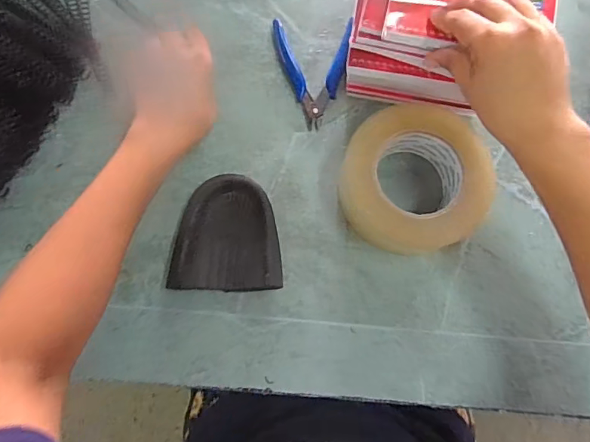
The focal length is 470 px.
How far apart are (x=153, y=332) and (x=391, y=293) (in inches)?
8.81

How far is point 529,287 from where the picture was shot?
17.37 inches

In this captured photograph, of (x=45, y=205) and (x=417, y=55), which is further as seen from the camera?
(x=45, y=205)

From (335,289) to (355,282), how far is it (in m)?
0.020

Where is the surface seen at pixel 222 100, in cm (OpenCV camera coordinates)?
(-7.3, -12.2, 47.2)

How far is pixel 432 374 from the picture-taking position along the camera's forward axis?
427 millimetres

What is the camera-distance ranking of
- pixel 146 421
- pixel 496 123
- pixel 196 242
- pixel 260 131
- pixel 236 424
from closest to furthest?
pixel 496 123 → pixel 196 242 → pixel 260 131 → pixel 236 424 → pixel 146 421

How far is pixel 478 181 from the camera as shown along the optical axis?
40.6 cm

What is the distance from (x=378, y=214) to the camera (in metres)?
0.408

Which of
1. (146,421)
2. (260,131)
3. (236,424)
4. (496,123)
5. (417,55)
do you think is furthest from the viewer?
(146,421)

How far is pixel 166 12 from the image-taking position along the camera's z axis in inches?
19.20

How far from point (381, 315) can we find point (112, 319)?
25.1 centimetres

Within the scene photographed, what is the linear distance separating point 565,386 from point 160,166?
0.409 meters

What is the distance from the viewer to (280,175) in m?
0.457

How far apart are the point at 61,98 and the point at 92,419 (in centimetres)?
100.8

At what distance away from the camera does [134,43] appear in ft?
1.564

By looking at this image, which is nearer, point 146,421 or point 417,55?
point 417,55

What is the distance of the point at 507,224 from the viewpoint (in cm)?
44.3

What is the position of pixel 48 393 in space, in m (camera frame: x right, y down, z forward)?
(-0.166, 0.116, 0.314)

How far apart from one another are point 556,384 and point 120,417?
3.691ft

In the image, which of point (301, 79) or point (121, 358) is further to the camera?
point (301, 79)

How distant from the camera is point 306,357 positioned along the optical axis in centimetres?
42.7

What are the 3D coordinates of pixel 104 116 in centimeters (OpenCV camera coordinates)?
(-19.2, -10.6, 47.3)
